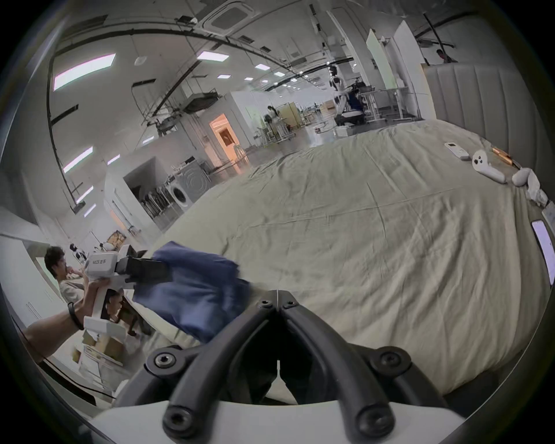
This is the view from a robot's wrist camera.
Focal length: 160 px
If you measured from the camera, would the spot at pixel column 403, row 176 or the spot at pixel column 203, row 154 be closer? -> the spot at pixel column 403, row 176
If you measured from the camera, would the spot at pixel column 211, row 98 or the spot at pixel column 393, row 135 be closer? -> the spot at pixel column 393, row 135
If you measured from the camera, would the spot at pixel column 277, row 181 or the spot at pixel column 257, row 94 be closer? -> the spot at pixel column 277, row 181
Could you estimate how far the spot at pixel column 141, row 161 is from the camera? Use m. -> 5.15 m
